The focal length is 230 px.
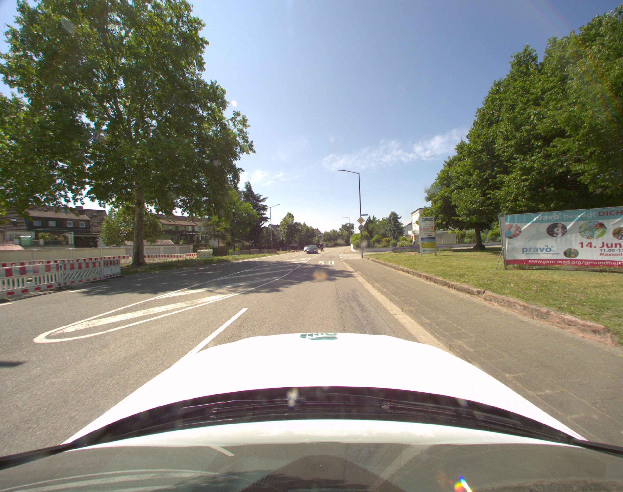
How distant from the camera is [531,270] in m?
7.74

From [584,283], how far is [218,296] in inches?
378

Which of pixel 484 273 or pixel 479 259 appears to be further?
pixel 479 259

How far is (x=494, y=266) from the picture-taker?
31.5 feet

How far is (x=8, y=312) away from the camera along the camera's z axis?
5.91m

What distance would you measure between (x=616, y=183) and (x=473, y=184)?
27.5 ft

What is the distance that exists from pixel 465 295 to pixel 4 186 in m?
20.8

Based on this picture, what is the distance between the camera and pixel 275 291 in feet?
26.4

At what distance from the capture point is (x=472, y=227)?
2191 cm

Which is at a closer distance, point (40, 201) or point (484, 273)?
point (484, 273)

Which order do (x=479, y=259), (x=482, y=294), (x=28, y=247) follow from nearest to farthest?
(x=482, y=294) < (x=479, y=259) < (x=28, y=247)

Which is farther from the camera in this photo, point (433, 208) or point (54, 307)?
point (433, 208)

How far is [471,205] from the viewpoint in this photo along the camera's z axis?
15393mm

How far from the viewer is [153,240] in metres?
30.4

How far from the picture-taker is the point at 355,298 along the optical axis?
6755mm

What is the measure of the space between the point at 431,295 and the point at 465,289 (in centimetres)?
81

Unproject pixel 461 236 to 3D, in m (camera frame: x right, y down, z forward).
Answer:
(24.50, -1.37, 39.19)

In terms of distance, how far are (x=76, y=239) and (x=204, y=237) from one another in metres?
24.4

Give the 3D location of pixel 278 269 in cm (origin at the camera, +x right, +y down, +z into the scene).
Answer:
(-256, 167, 1598)

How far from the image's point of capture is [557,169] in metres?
10.5

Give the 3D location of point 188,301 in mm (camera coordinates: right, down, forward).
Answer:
(-3656, 1602, 6704)

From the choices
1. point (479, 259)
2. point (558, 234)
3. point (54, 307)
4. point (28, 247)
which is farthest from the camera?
point (28, 247)

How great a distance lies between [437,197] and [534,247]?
13.5 meters
